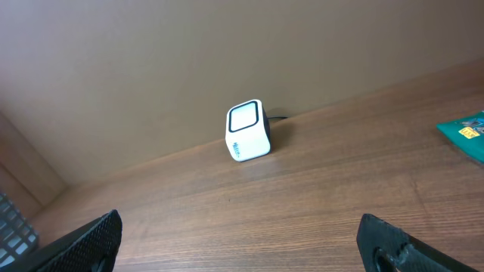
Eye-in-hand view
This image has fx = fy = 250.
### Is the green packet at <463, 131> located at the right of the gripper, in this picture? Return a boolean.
True

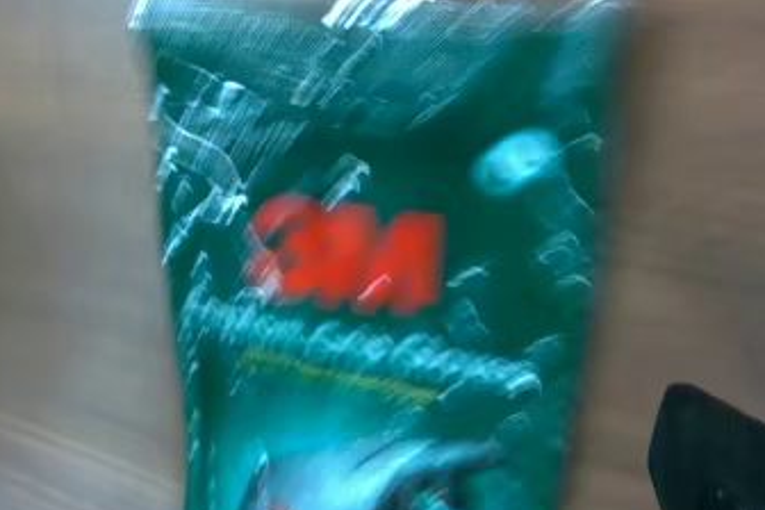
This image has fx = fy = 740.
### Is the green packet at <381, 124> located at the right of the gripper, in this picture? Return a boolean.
True

